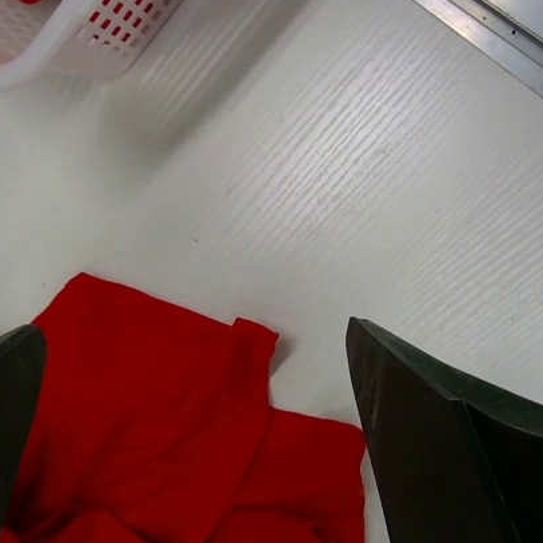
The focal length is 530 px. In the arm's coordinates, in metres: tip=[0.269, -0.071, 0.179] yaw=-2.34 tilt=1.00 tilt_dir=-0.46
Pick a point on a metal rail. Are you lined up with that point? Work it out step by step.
Metal rail: at (531, 35)
Where the gripper would land if lowered straight down: (329, 313)
Offset right in the image ≈ 0.102 m
Offset up in the image ≈ 0.133 m
Image right, in the arm's axes = (cos(yaw), sin(yaw)) = (cos(-2.34), sin(-2.34)) = (-0.696, -0.718)
Image up, in the arm's axes = (-sin(yaw), cos(yaw)) = (0.718, -0.696)
Move = offset right · image right + offset up · image up = 0.102 · (-0.696, -0.718) + 0.133 · (0.718, -0.696) = (0.025, -0.166) m
Goal = tip + move = (0.269, -0.071) + (0.025, -0.166) = (0.294, -0.237) m
Distance to move = √(0.025² + (-0.166)²) = 0.168 m
Lined up (within 0.02 m)? 0.168 ≥ 0.02, so no
